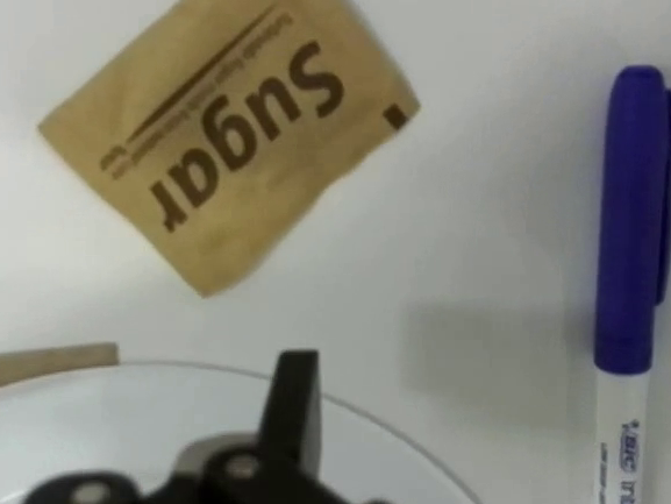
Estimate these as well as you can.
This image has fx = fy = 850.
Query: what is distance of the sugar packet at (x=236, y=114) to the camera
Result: 6.9 in.
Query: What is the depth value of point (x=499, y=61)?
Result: 6.8 in.
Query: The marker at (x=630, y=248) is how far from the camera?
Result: 6.8 in.
